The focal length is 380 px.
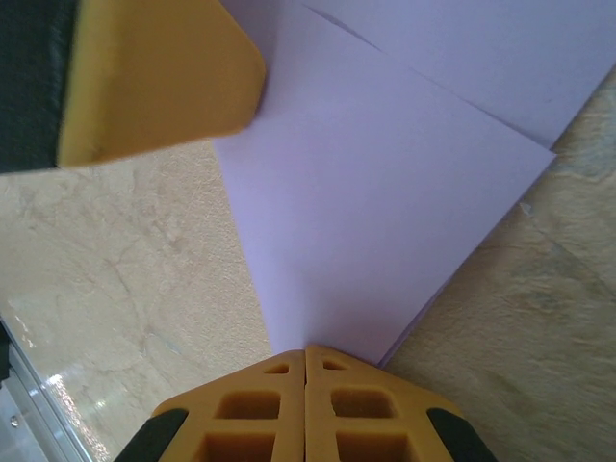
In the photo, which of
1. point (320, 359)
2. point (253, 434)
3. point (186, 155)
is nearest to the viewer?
point (253, 434)

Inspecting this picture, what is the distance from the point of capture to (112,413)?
0.182 metres

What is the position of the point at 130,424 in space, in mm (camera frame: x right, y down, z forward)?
(-80, 90, 172)

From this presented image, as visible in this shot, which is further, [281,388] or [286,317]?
[286,317]

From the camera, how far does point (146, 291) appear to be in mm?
134

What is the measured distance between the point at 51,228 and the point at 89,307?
41mm

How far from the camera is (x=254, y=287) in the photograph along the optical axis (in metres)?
0.100

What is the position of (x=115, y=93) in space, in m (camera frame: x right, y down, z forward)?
(-0.026, -0.018, 0.051)

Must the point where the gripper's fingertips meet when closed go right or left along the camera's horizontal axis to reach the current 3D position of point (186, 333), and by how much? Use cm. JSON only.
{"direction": "left", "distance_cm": 4.0}

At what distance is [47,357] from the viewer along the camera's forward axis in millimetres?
223

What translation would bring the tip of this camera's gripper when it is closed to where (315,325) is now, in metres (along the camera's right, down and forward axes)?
(0.002, -0.011, -0.005)

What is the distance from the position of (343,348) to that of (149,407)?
11.1cm

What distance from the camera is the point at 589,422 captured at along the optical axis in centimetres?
6.1

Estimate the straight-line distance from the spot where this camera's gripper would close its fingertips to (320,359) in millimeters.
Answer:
12

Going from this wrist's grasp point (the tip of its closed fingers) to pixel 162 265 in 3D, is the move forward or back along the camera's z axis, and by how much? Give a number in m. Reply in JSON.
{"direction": "forward", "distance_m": 0.031}

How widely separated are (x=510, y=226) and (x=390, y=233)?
0.021 meters

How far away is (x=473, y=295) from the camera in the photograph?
2.64 inches

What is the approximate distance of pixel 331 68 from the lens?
0.072 m

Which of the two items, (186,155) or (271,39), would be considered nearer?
(271,39)

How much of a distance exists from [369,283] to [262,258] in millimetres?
30

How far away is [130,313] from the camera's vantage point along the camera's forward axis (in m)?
0.146

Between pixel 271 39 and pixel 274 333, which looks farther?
pixel 274 333

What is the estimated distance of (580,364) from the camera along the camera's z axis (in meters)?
0.060

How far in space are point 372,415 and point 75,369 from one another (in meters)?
0.188

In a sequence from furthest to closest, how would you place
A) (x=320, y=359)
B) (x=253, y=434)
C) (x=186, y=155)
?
(x=186, y=155) > (x=320, y=359) > (x=253, y=434)

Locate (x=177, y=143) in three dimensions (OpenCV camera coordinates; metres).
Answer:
(-0.022, -0.015, 0.065)
